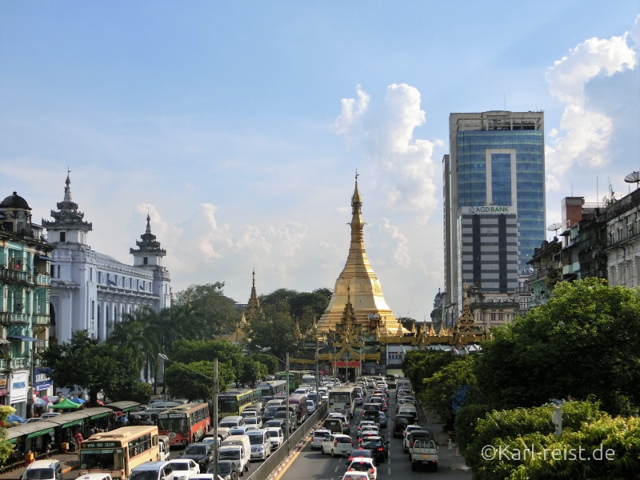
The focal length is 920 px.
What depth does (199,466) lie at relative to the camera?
39531 mm

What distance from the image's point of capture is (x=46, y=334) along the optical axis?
215 feet

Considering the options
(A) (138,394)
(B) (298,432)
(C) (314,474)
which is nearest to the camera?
(C) (314,474)

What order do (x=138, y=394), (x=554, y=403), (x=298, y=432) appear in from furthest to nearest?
(x=138, y=394) > (x=298, y=432) > (x=554, y=403)

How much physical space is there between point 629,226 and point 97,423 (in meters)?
35.1

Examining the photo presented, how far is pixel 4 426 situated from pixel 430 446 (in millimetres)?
18860

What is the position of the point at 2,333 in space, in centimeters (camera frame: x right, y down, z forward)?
(-1934, 567, 5625)

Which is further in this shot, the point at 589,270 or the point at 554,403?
the point at 589,270

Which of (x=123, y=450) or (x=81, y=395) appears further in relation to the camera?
(x=81, y=395)

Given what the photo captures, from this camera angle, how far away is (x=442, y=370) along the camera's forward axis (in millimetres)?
60312

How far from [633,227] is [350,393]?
24.6m

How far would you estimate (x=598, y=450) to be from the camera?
1608 cm

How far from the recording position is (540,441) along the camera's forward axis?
2156 centimetres

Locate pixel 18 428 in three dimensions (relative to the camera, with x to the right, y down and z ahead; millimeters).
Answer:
(-13238, 8258, 40531)

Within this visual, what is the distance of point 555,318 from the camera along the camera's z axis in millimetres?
37375

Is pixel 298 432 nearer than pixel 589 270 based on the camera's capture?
Yes

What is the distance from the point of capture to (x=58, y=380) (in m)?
60.6

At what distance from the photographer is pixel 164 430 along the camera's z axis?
1907 inches

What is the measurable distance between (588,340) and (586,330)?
45 centimetres

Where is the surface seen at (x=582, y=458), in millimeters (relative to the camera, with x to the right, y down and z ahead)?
(4601, 3816, 16188)

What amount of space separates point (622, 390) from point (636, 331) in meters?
2.37

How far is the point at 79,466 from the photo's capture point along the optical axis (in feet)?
121

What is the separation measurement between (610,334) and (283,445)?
1620 centimetres
